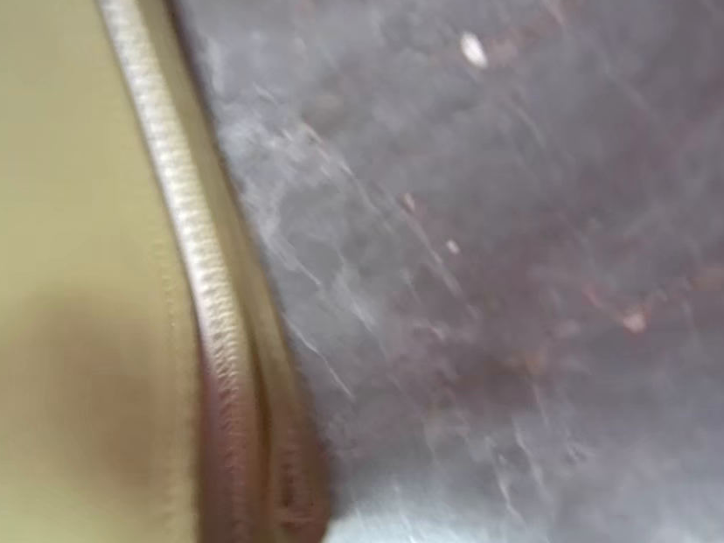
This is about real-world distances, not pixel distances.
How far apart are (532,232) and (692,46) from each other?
0.144 ft

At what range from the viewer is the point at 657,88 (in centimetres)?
13.2

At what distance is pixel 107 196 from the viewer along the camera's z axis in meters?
0.153

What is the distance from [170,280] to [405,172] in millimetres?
64

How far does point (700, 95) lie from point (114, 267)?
13.8 cm

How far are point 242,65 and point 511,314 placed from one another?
87mm

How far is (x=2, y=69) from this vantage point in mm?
156

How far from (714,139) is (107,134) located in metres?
0.138

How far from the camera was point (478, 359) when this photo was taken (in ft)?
0.454

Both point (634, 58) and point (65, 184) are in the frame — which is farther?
point (65, 184)

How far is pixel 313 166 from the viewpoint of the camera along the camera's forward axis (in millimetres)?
148

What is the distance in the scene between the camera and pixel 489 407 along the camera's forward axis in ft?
0.451

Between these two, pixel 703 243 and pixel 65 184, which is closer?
pixel 703 243

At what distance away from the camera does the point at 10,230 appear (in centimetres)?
15.2

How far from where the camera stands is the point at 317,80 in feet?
0.488

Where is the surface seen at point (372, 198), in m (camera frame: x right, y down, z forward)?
(0.002, -0.015, 0.145)

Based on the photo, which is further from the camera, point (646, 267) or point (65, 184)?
point (65, 184)

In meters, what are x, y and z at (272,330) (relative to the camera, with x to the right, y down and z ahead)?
(-0.023, 0.014, 0.149)

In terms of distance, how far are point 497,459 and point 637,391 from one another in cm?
3.2

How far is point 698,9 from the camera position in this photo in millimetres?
131

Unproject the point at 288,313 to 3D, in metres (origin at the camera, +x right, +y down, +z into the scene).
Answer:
(-0.019, 0.010, 0.149)
